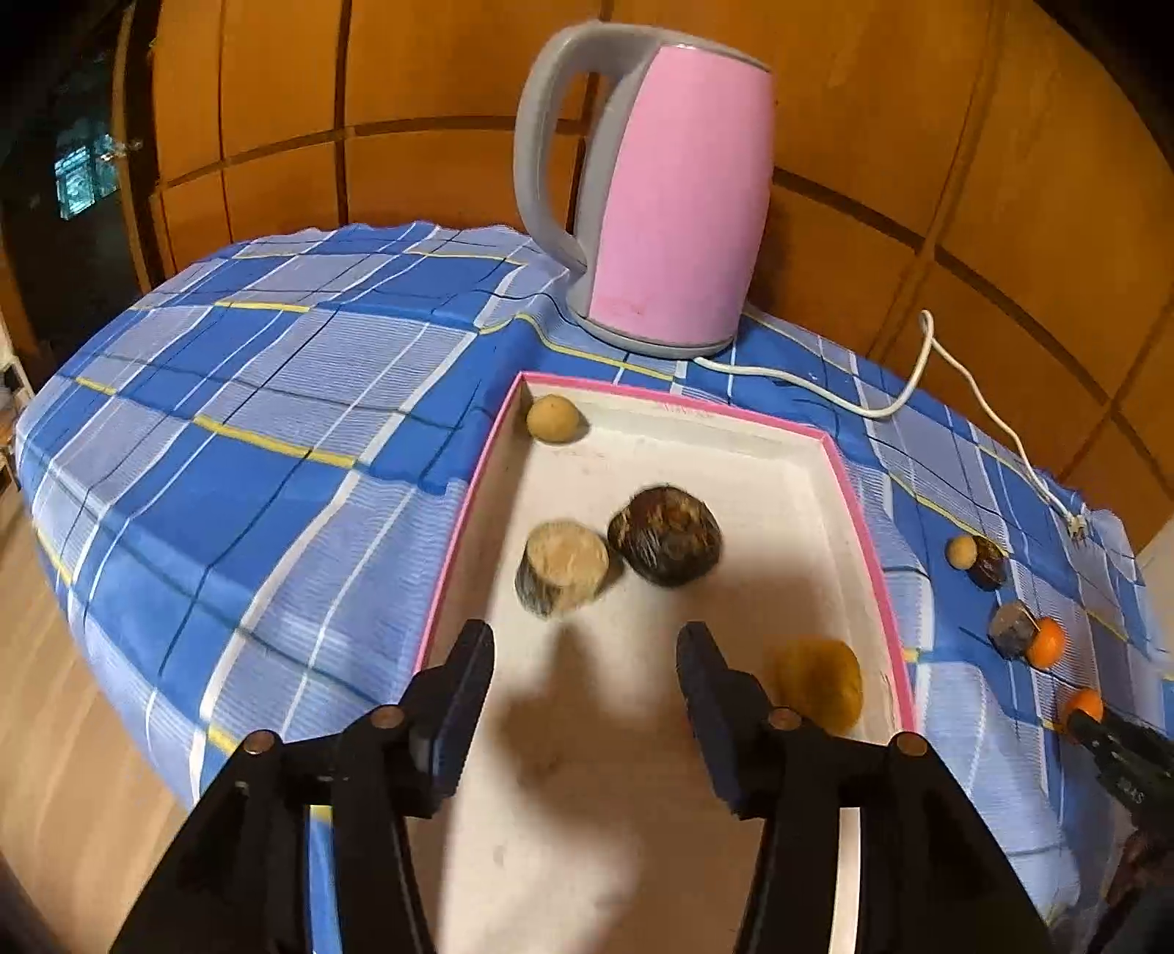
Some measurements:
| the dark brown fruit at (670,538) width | 2 inches |
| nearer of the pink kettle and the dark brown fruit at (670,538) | The dark brown fruit |
